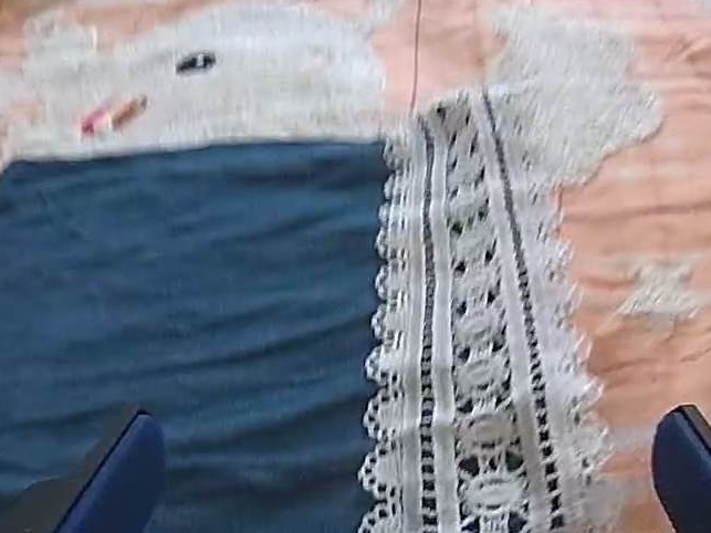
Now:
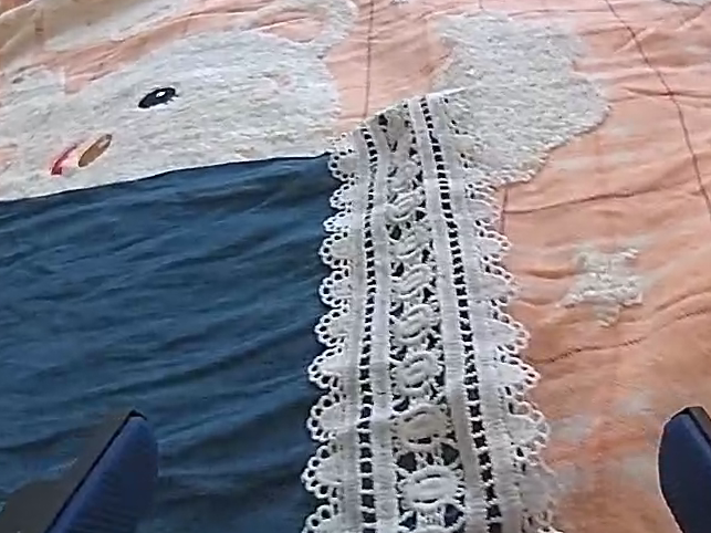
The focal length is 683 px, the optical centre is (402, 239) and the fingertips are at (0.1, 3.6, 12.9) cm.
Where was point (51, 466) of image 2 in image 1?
[83, 443]
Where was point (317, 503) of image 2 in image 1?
[374, 502]
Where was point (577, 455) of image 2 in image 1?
[630, 467]
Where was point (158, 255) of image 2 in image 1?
[199, 230]
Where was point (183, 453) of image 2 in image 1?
[225, 442]
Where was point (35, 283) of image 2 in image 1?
[66, 248]
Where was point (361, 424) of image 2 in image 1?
[422, 425]
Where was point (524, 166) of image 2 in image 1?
[579, 170]
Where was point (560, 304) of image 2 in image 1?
[615, 314]
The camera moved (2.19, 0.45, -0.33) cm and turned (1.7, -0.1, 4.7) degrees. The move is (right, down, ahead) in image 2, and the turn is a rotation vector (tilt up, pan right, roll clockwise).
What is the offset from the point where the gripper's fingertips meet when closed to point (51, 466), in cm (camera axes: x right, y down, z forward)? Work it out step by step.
Same point in image 1: (83, 443)
Lens distortion: too large to triangulate
Depth by eye ~ 21.2 cm
Right of the camera ~ -12.6 cm
Down from the camera ~ 8.2 cm
Offset = (right, down, depth) - fingertips = (-12.6, 8.2, 21.2) - (0.1, 3.6, 12.9) = (-12.7, 4.6, 8.3) cm
Would closing now pinch that exact spot? no
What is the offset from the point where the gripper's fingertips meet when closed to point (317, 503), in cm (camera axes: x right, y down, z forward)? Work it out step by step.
Same point in image 1: (374, 502)
Lens distortion: noticeable, but triangulation still works here
Without the rotation = (374, 502) rotated by (-1.7, 0.1, -4.7) degrees = (398, 527)
Parallax in x = 398 - 317 = 81 px
Pixels from centre = 398 - 402 = -4 px
Depth = (focal length * move right - pixels from centre * move ahead) / parallax = (683 * 2.19 - (-4) * (-0.33)) / 81 = (1495.77 - 1.32) / 81 = 1494.45 / 81 = 18.4 cm
Right of the camera ~ -2.4 cm
Down from the camera ~ 7.6 cm
Offset = (right, down, depth) - fingertips = (-2.4, 7.6, 18.4) - (0.1, 3.6, 12.9) = (-2.5, 4.0, 5.5) cm
Would closing now pinch that exact spot? no
